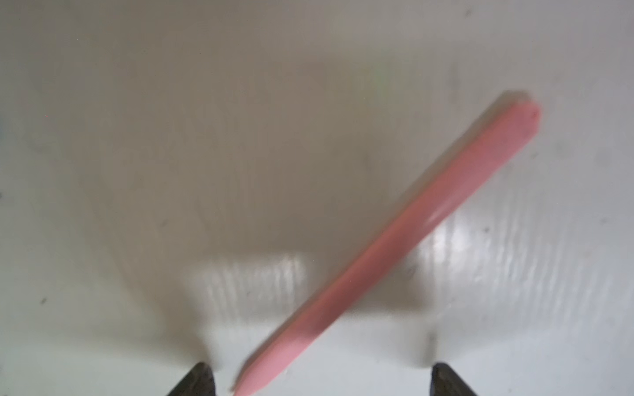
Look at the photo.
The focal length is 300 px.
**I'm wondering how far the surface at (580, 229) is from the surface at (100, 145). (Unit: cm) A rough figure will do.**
About 12cm.

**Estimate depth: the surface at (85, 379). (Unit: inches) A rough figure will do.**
About 4in.

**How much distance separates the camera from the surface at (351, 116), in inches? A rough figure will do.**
About 3in.

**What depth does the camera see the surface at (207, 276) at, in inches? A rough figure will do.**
About 3in.

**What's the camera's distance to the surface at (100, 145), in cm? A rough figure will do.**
About 7cm.

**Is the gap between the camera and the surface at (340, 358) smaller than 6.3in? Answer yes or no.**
Yes.

